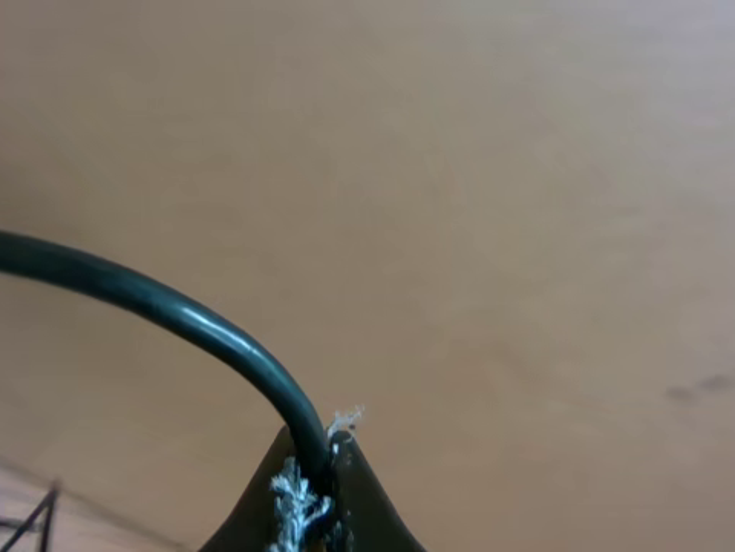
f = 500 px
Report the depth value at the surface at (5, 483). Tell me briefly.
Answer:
The camera sees the surface at (5, 483) at a depth of 42.1 centimeters.
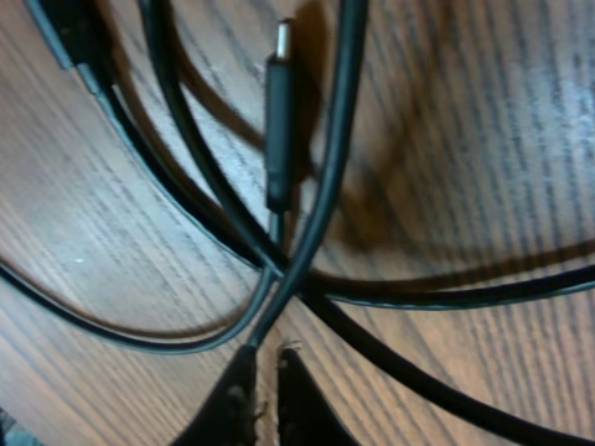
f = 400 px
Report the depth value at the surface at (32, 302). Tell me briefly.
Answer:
The camera sees the surface at (32, 302) at a depth of 15.7 centimeters.
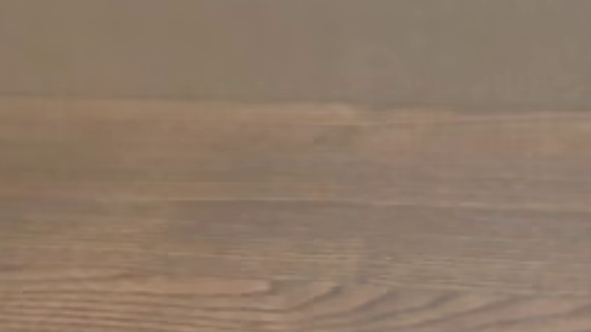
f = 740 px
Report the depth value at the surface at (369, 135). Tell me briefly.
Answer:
The camera sees the surface at (369, 135) at a depth of 57.2 centimeters.
